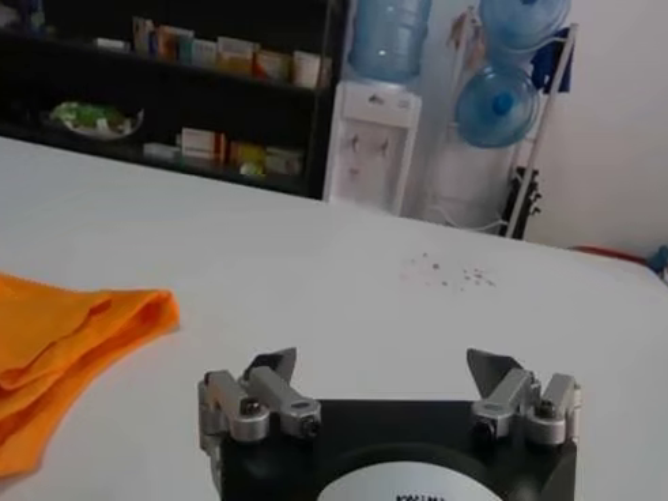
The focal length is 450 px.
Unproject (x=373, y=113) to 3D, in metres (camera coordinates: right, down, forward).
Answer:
(0.138, -0.470, 1.528)

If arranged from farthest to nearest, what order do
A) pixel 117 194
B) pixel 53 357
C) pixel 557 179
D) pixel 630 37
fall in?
pixel 557 179
pixel 630 37
pixel 117 194
pixel 53 357

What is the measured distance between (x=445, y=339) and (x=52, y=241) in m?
0.429

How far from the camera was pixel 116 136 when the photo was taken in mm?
1912

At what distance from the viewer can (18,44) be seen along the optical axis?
6.609 ft

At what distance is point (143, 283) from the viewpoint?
1.475ft

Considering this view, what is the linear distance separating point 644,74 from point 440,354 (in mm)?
1867

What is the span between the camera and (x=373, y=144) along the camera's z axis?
1.598 m

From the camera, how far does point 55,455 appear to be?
27.4 cm

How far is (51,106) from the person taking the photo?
2055 mm

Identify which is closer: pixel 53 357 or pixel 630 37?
pixel 53 357

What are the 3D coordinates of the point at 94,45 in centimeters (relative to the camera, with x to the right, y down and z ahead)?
(-92.9, -79.7, 178.6)

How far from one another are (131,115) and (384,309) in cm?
197.2

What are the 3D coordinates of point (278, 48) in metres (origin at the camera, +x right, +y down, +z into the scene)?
(-0.224, -0.824, 1.834)

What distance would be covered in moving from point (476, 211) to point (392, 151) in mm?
626

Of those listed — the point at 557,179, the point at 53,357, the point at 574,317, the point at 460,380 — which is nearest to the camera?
the point at 53,357

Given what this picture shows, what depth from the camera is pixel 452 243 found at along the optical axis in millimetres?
639

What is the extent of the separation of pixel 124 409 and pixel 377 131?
1396 millimetres

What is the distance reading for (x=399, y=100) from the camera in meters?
1.505

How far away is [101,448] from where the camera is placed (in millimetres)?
280

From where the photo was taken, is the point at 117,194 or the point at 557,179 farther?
the point at 557,179

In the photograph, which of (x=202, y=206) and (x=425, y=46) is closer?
(x=202, y=206)

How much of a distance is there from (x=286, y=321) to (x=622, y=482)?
0.293 meters
